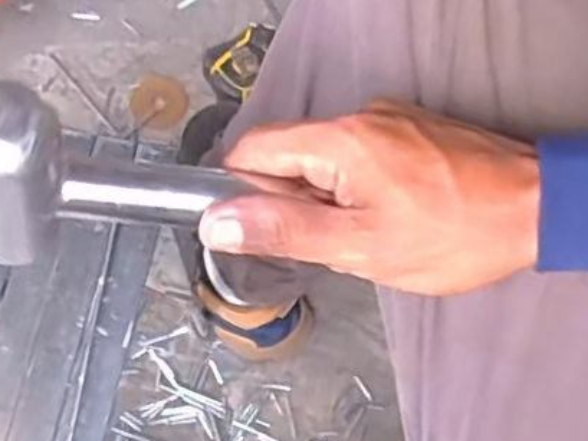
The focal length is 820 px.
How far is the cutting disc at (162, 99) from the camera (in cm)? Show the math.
Opposite edges: (128, 104), (188, 104)
Real span ≈ 6.8 cm
Span in the image = 188 − 128 = 60 px
Distance from the camera = focal length × real span / span in the image = 820 × 6.8 / 60 = 92.9 cm
